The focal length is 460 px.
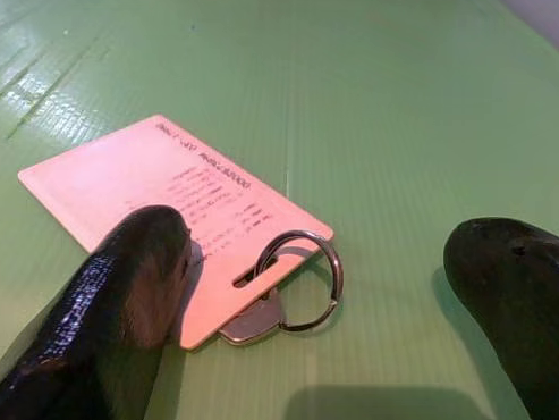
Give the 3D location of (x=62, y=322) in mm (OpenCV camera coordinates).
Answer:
(-29, 15, 63)

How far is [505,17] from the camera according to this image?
0.322m

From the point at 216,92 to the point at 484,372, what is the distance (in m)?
0.145

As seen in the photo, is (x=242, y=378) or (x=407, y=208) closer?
(x=242, y=378)

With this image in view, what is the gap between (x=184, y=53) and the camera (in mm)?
220

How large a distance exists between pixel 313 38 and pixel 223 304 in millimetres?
192

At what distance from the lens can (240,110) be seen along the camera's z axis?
183 millimetres

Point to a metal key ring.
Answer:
[301,283]

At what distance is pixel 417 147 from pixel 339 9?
0.167 metres

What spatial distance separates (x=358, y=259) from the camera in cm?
12.3

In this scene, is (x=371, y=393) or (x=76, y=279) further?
(x=371, y=393)

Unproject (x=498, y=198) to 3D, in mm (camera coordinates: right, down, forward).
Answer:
(74, -4, 153)

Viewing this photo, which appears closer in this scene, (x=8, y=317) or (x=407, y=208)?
(x=8, y=317)

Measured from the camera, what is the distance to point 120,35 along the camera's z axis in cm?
23.1

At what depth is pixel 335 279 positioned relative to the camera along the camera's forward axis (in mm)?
109

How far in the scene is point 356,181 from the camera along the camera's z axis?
15.3 cm

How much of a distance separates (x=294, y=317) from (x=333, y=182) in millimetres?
57

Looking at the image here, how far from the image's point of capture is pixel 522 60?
258 millimetres
